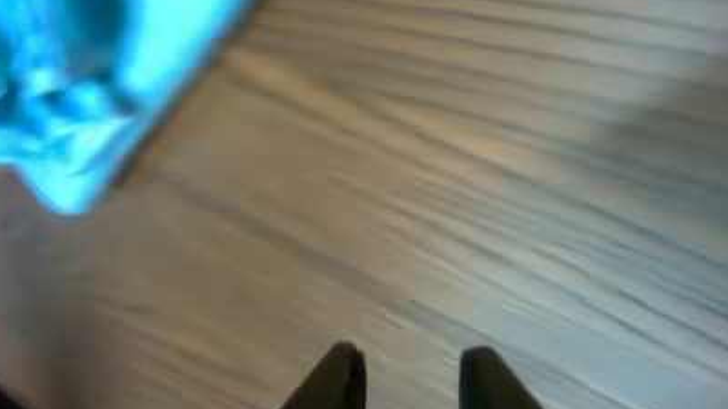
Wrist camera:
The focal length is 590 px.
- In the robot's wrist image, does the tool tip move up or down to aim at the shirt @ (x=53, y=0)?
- Up
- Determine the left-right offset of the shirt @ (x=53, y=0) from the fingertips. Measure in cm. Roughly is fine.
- 13 cm left
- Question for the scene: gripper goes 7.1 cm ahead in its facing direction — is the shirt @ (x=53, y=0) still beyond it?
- Yes
